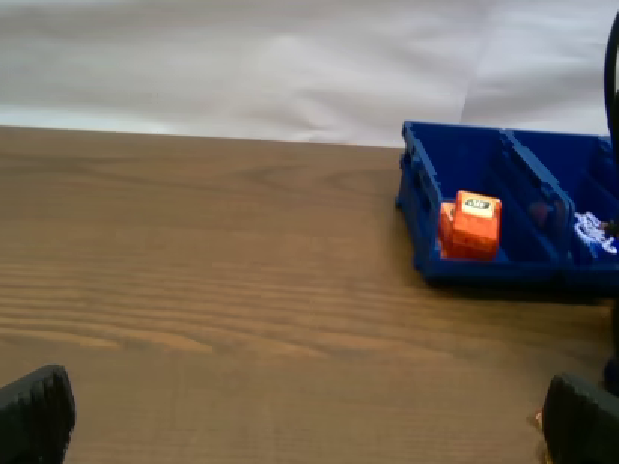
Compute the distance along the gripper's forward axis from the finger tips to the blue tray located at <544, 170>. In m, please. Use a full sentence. The forward distance from the fingertips along the tool axis to the blue tray located at <544, 170> is 0.314 meters.
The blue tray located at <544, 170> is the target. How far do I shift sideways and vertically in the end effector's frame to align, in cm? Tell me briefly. Shift 18.0 centimeters right and 6.7 centimeters down.
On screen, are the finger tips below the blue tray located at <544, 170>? Yes.
